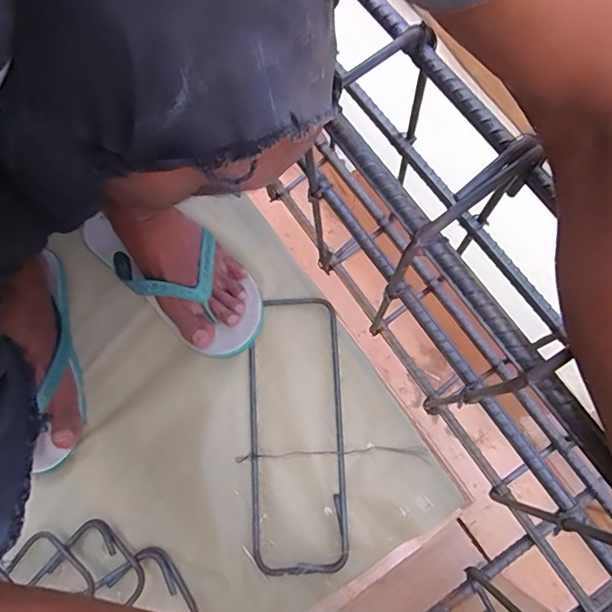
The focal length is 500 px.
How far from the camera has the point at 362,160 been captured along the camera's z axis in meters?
0.29

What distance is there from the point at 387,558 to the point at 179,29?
0.51 metres

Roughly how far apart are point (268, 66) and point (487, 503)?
0.72m

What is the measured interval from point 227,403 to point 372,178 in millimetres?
364

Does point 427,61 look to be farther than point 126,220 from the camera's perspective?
No

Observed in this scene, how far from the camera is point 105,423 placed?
568 mm

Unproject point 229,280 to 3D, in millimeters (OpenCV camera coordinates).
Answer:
(-90, -30, 583)

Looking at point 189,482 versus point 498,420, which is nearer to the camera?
point 498,420

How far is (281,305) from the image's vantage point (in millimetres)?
598

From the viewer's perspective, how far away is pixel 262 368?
1.916ft

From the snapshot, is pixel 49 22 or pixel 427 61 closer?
pixel 49 22

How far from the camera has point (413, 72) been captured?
1.759ft

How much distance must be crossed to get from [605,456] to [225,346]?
1.287 ft

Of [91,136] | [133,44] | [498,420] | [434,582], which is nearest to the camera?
[133,44]

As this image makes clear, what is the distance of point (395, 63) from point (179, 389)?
43.8 centimetres

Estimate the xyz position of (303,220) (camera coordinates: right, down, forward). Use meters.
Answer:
(-0.003, -0.098, 0.571)

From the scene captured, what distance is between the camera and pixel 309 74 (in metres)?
0.20

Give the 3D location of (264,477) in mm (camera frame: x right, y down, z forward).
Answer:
(-46, 189, 546)

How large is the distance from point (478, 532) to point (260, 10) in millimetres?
746

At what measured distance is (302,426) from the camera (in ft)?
1.84

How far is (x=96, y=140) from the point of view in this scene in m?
0.22

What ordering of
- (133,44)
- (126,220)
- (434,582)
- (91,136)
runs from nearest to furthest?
(133,44)
(91,136)
(126,220)
(434,582)

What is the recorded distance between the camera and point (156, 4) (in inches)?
6.30
